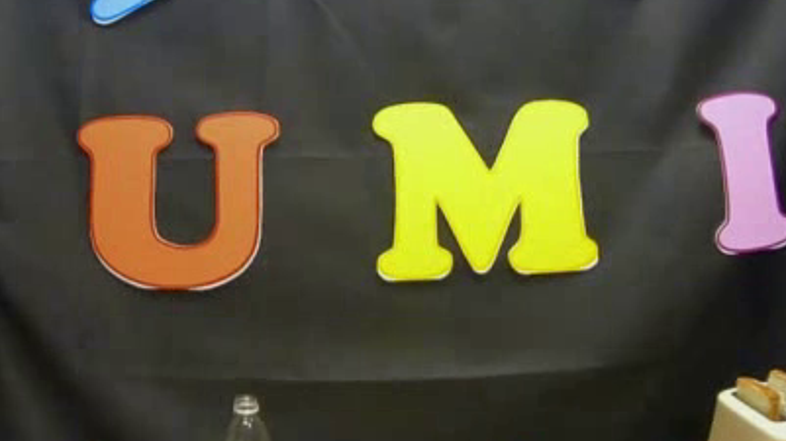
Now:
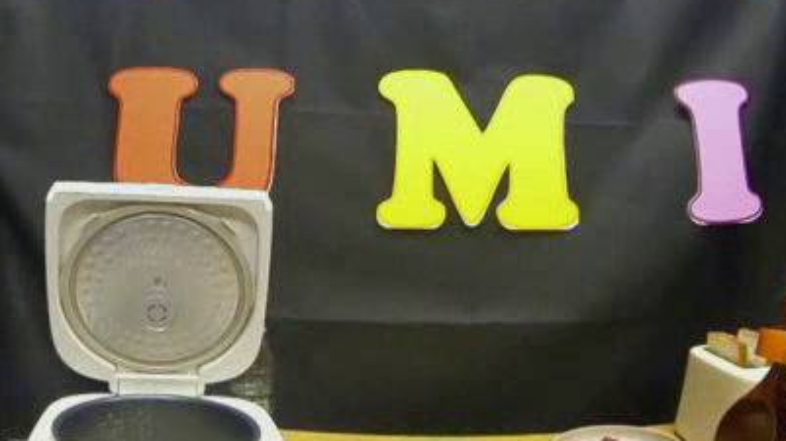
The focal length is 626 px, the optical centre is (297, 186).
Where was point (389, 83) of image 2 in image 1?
[383, 118]
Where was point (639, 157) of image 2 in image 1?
[662, 184]
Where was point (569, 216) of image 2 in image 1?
[588, 255]
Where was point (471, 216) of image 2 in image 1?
[480, 262]
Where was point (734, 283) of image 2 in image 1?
[763, 315]
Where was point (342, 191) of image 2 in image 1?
[338, 242]
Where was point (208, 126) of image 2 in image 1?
[188, 179]
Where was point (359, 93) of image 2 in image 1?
[351, 131]
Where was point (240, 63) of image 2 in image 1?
[217, 107]
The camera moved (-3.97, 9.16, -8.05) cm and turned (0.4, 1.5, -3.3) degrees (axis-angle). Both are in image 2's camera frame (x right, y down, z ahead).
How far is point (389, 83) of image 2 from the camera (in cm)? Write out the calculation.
Match in image 1: (383, 118)
Lens distortion: too large to triangulate
Depth ≈ 99.3 cm
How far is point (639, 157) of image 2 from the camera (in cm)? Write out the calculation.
Match in image 1: (662, 184)
Lens distortion: too large to triangulate
Depth ≈ 92.8 cm
